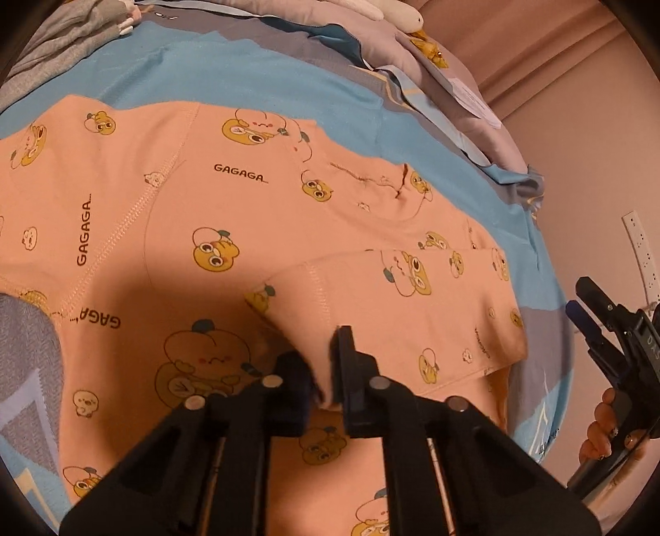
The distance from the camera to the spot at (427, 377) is 14.5 centimetres.
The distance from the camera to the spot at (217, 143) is 13.3 centimetres.
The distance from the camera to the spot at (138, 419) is 6.5 centimetres.
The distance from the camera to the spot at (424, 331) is 15.8 centimetres.
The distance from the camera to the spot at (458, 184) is 29.4 centimetres.
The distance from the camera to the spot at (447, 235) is 22.1 centimetres.
